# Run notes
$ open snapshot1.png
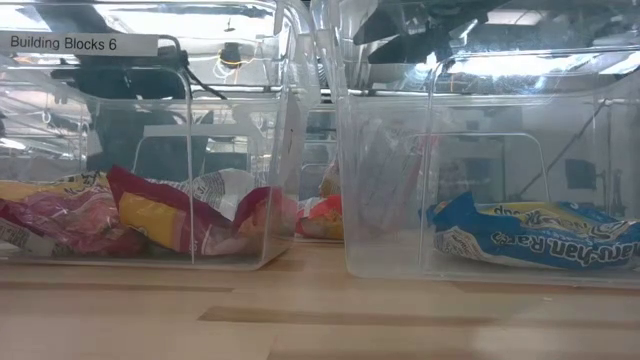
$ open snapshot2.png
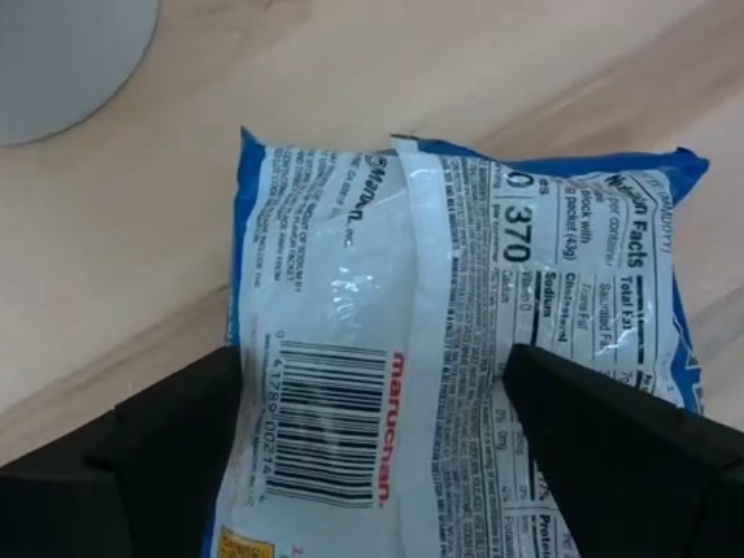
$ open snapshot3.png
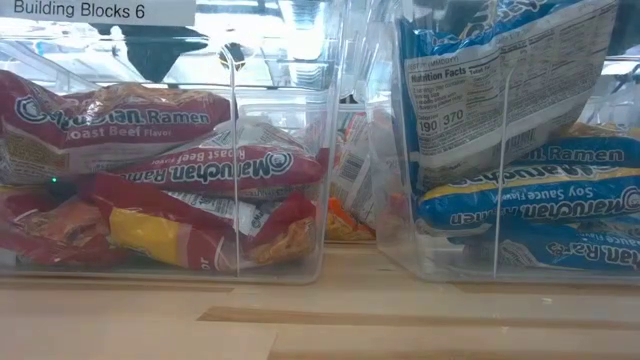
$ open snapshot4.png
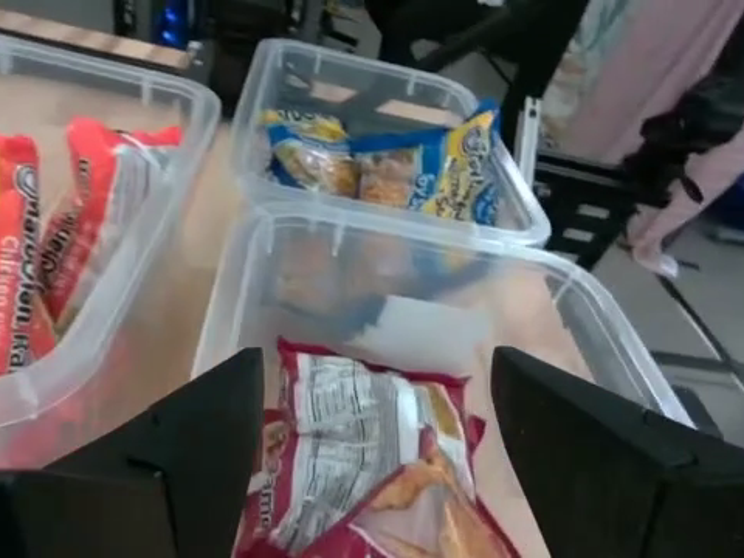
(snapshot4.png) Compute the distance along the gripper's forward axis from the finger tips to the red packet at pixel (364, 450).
about 10.9 cm
